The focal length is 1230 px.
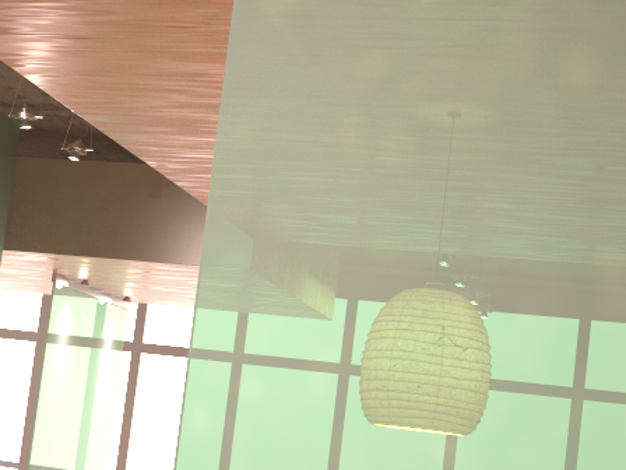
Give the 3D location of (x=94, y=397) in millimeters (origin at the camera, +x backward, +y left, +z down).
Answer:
(-8820, 1589, 1181)

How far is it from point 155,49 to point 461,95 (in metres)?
2.59

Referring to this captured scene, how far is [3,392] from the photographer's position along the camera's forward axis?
469 inches

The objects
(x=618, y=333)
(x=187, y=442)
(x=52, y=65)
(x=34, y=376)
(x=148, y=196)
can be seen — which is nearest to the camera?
(x=618, y=333)

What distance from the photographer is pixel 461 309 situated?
1.25 meters

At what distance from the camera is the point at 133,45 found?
3748 millimetres

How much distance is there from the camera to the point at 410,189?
128 cm

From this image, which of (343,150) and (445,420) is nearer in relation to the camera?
(445,420)

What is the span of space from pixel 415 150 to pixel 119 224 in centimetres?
599

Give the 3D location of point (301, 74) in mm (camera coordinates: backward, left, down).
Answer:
(-1338, 14, -170)

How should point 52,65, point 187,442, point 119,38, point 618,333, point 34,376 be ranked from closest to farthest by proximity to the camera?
point 618,333 < point 187,442 < point 119,38 < point 52,65 < point 34,376

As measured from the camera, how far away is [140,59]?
12.7ft

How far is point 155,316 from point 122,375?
65 centimetres

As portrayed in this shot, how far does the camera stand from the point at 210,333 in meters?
1.30

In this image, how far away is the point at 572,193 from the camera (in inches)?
49.0

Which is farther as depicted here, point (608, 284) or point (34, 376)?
point (34, 376)

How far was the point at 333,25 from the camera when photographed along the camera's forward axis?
1340 millimetres

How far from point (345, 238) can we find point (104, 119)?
11.5ft

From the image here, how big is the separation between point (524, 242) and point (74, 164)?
6.28m

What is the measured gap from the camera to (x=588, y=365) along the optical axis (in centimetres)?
121

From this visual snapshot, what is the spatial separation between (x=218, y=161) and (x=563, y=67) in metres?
0.37

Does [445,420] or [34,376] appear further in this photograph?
[34,376]

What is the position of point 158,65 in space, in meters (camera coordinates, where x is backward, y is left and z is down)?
(-3.92, 0.49, -0.53)
